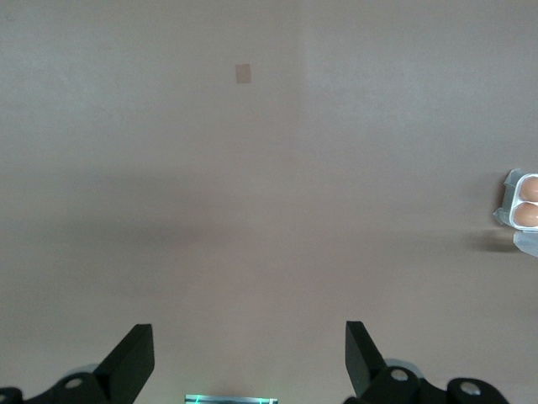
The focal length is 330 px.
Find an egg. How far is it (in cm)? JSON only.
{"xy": [525, 215], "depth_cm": 54.9}
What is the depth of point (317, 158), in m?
0.569
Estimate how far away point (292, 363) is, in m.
0.665
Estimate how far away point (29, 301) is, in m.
0.627
